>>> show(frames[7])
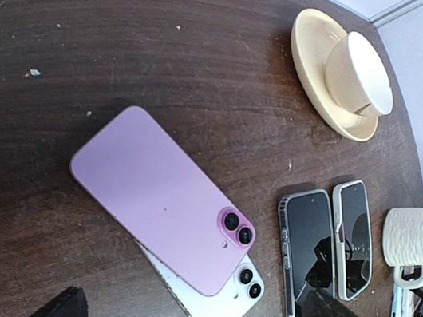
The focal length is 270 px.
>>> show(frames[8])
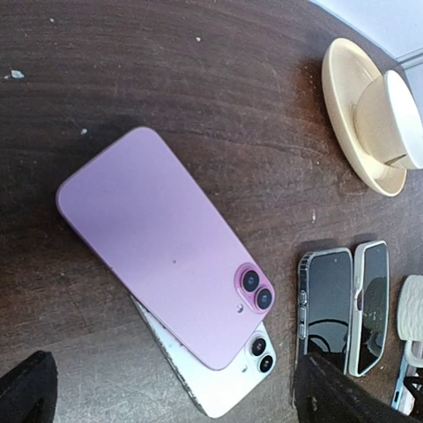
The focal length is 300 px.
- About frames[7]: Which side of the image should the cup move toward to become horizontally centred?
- left
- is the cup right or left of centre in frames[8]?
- right
